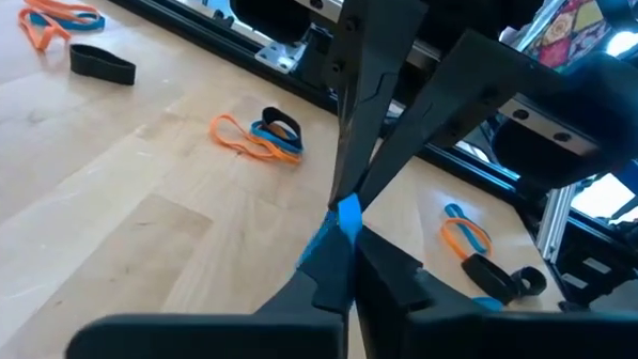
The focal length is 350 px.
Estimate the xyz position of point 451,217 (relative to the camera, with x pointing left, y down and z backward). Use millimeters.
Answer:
(-154, 44, -403)

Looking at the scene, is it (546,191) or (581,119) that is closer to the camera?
(581,119)

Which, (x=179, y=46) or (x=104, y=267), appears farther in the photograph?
(x=179, y=46)

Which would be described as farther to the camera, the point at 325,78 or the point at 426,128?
the point at 325,78

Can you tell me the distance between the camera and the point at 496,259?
1.261 feet

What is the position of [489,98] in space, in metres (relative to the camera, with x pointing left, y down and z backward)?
(-0.066, -0.031, -0.134)

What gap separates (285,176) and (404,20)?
0.719 ft

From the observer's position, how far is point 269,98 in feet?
1.44

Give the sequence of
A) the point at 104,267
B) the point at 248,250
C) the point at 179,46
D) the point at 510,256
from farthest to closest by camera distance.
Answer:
the point at 179,46, the point at 510,256, the point at 248,250, the point at 104,267

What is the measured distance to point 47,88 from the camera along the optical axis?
276 mm

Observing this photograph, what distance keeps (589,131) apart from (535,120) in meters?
0.02

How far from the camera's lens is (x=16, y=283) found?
0.531 ft

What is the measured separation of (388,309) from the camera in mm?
65

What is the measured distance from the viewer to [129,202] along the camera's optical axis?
226mm

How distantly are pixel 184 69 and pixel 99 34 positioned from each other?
0.305 ft

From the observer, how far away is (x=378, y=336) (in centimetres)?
7.2

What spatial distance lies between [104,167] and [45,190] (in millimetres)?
40

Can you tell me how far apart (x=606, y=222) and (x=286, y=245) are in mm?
624

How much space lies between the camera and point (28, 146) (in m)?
0.22

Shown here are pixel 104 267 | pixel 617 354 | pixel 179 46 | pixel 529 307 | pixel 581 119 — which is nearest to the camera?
pixel 617 354

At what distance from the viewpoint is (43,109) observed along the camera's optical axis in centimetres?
25.5

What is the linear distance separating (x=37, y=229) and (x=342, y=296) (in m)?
0.20

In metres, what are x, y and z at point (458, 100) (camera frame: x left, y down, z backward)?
(-0.050, -0.028, -0.126)
